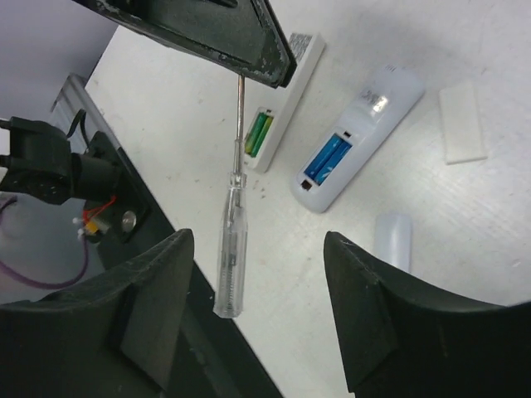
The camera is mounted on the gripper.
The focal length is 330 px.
Operator: How far are you from the screwdriver located at column 233, row 236? Measure from the fingertips.
Robot: 1.2 centimeters
